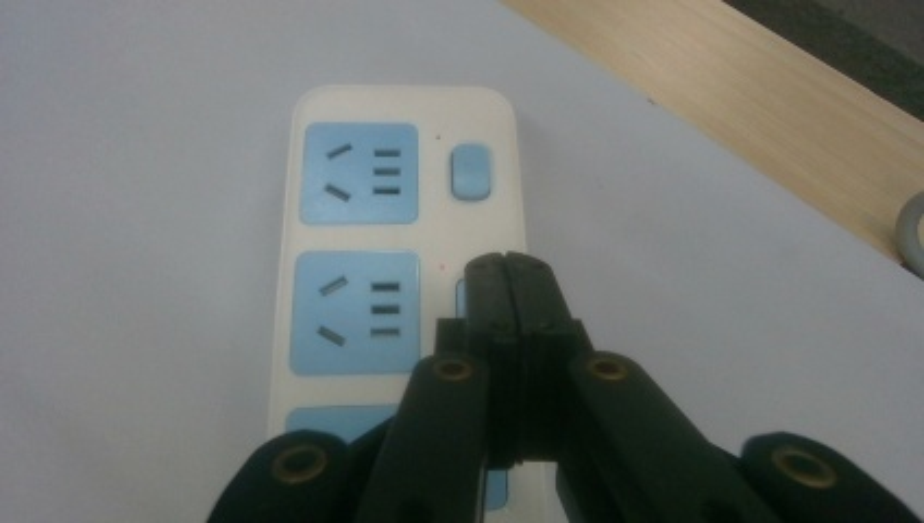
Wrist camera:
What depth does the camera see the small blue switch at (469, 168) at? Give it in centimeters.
14.6 centimeters.

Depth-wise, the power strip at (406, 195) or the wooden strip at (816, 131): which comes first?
The power strip.

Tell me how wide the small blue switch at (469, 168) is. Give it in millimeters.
12 millimeters.

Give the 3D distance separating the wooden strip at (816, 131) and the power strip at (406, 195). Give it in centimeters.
21.1 centimeters.

